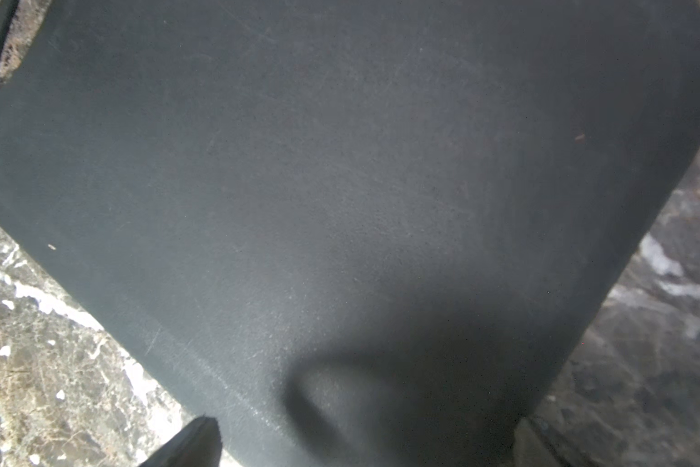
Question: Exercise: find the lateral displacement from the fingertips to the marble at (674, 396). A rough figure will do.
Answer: Roughly 9 centimetres right.

